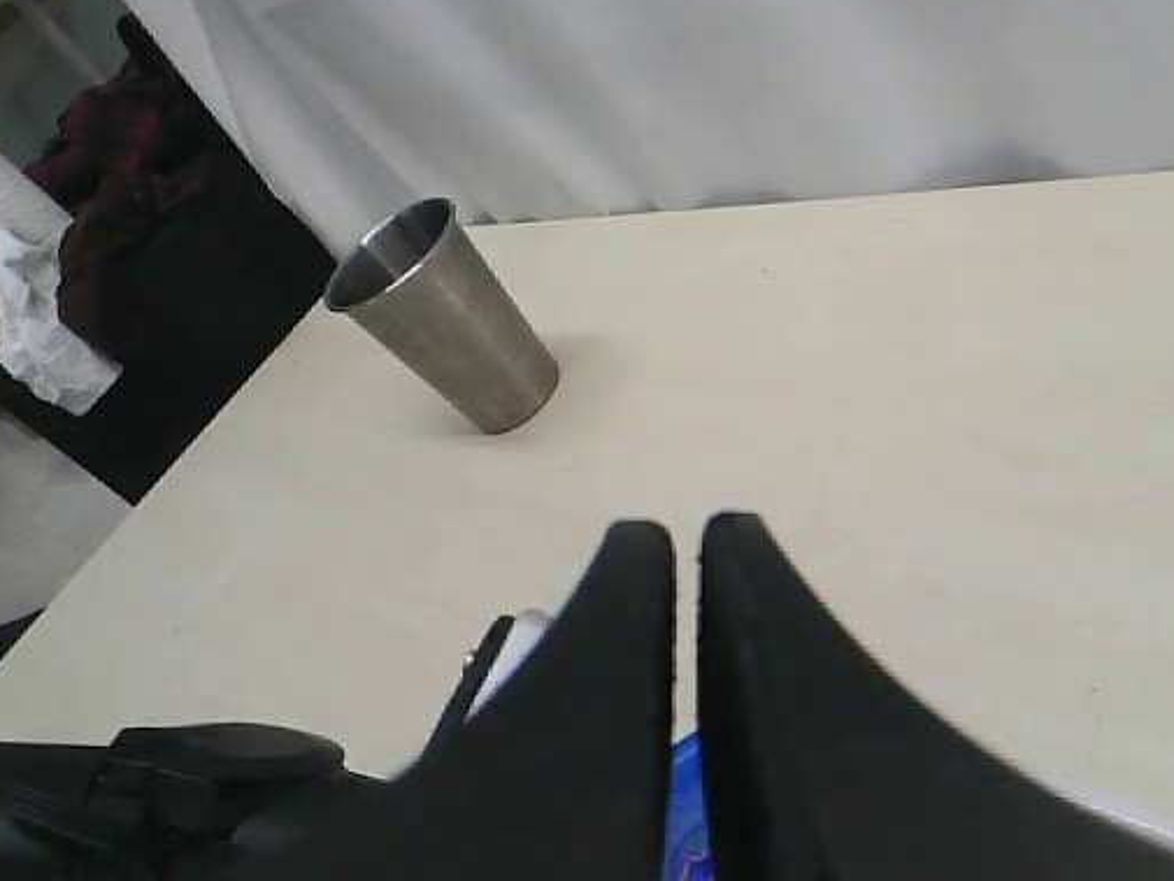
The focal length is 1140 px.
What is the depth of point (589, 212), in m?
0.811
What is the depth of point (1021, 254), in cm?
54.4
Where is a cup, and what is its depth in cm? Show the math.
Location: (417, 284)
Edges: (365, 236), (554, 386)
Span in the image = √((554 - 365)² + (386 - 236)²) = 241 px
Physical span ≈ 14.1 cm
Distance from the camera = focal length · physical span / span in the image = 1140 · 14.1 / 241 = 66.7 cm
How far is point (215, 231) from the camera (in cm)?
95.6
